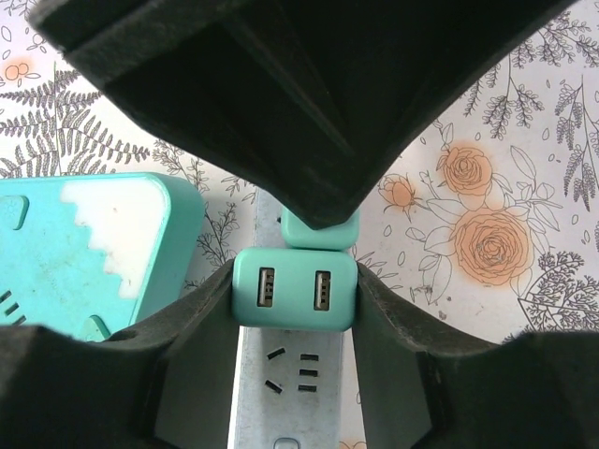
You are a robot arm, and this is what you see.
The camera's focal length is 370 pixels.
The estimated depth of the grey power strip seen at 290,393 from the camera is 15.4 cm.
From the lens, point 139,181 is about 14.6 cm away.
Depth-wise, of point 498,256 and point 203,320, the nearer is point 203,320.
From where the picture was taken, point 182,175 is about 19.7 cm away.
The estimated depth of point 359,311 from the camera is 12.0 cm.
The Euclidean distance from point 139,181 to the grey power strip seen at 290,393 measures 10.7 cm.
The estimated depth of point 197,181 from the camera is 19.7 cm.
